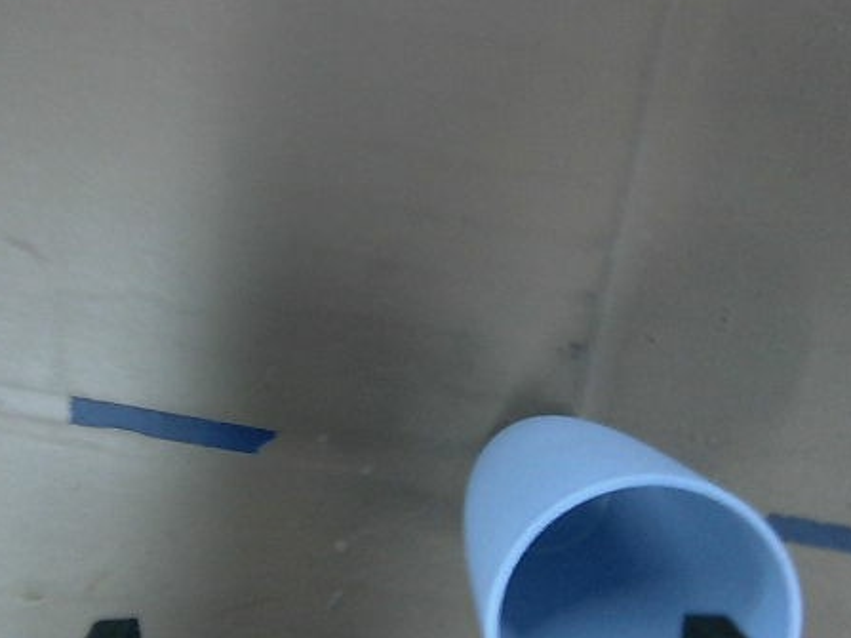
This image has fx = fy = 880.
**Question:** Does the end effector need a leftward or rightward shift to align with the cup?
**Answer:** right

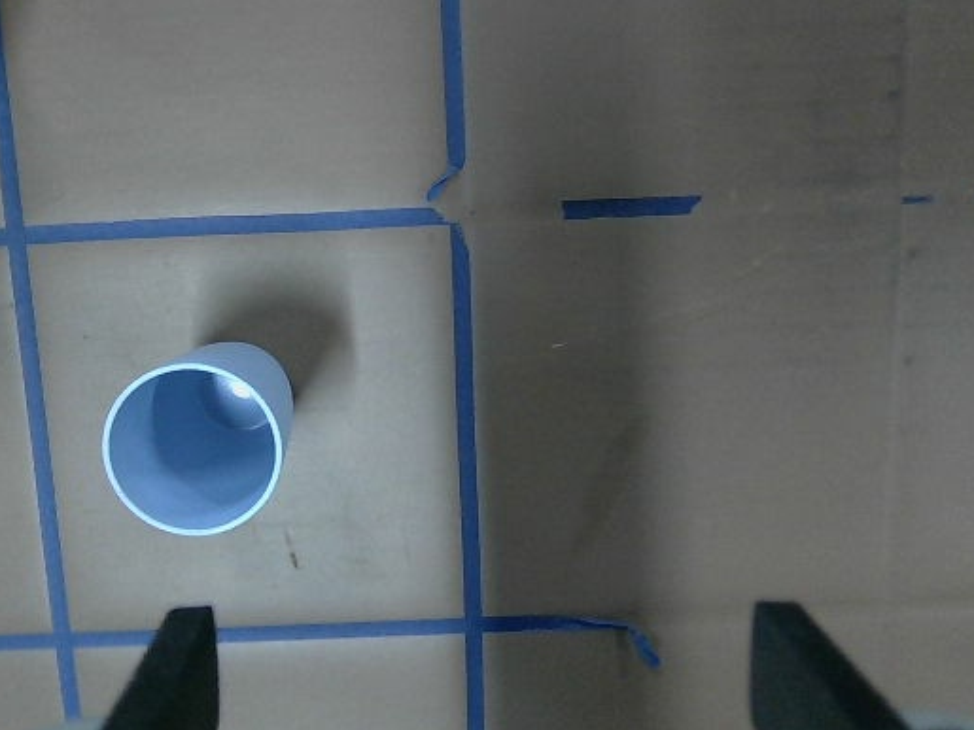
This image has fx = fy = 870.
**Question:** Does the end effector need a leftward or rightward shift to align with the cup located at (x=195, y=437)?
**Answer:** left

